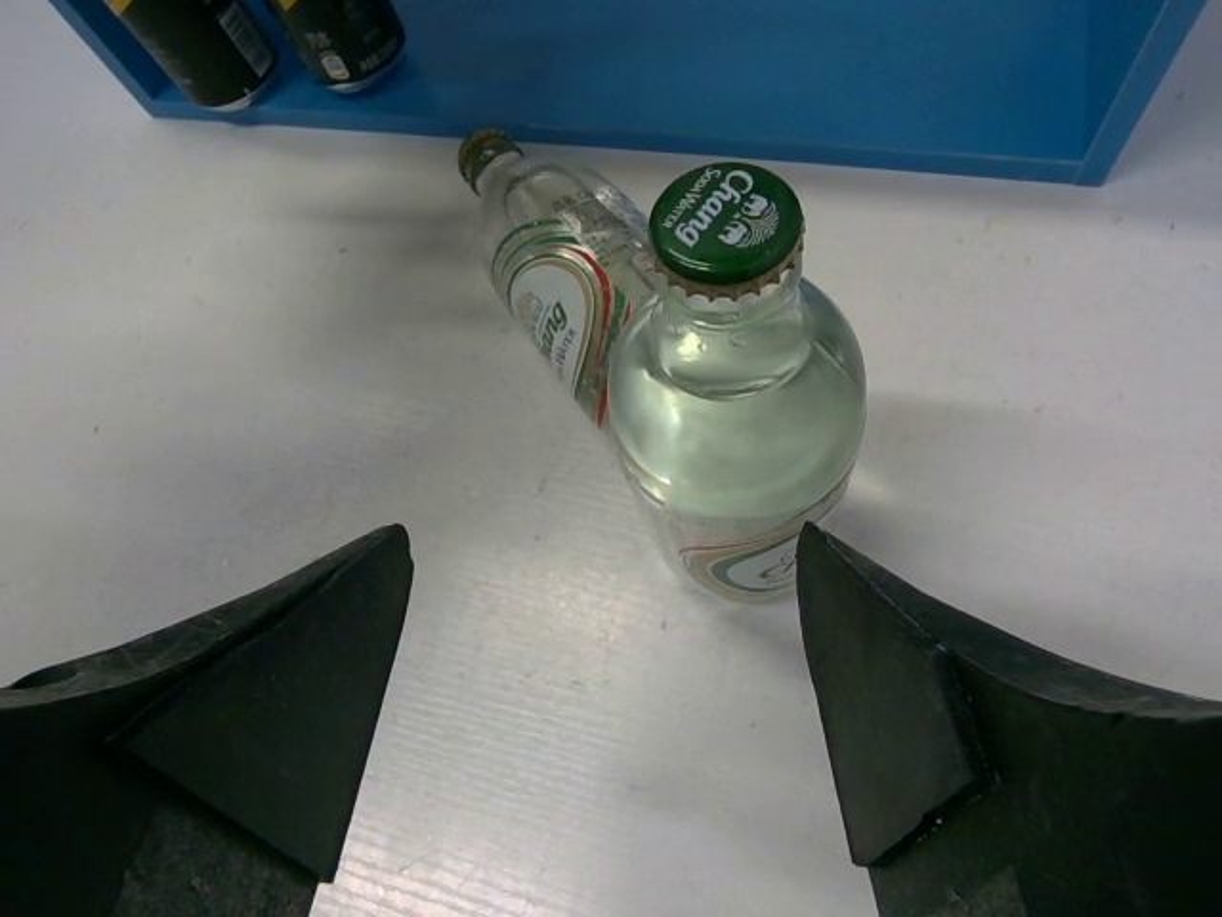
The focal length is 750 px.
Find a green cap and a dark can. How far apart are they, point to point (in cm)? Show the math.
Green cap: at (728, 220), depth: about 13.2 cm
Dark can: at (210, 46), depth: about 37.7 cm
Offset across the image: about 28.3 cm
Depth offset = 37.7 - 13.2 = 24.5 cm
Straight-line distance = sqrt(offset across the image^2 + depth offset^2) = sqrt(28.3^2 + 24.5^2) = 37.4 cm
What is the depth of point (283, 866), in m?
0.096
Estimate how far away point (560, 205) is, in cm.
27.6
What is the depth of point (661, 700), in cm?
26.1
